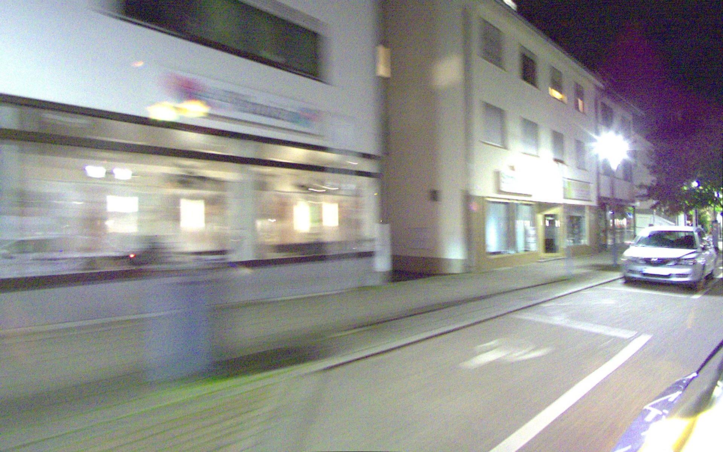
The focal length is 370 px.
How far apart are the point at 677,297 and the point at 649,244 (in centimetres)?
274

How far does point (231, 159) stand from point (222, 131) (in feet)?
1.61

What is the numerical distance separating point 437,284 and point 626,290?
165 inches

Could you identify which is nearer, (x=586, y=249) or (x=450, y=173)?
(x=450, y=173)

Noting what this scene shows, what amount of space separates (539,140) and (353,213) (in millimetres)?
10499

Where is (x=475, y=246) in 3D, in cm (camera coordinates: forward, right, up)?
(1216, 386, -76)

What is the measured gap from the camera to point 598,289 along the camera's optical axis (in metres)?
8.70

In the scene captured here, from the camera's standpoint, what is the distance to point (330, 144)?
27.7 feet

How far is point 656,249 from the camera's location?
9.62 m

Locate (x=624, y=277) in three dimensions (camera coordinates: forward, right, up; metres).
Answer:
(10.74, 7.70, -1.53)

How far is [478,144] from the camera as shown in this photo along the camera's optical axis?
40.8ft

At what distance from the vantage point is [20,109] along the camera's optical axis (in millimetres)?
5276

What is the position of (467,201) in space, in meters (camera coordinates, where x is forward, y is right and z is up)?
(11.89, 3.52, 0.62)

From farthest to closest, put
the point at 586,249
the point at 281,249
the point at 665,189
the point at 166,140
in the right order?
1. the point at 665,189
2. the point at 586,249
3. the point at 281,249
4. the point at 166,140

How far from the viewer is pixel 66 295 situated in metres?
5.25

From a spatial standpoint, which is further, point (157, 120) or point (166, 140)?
point (166, 140)

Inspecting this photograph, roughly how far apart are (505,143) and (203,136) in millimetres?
10892

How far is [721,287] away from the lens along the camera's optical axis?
895 centimetres

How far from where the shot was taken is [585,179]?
62.0 ft

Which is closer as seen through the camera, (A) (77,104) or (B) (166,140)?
(A) (77,104)

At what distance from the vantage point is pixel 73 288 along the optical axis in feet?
17.4

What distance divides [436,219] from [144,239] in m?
8.68

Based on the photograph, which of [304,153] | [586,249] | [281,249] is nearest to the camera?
[304,153]
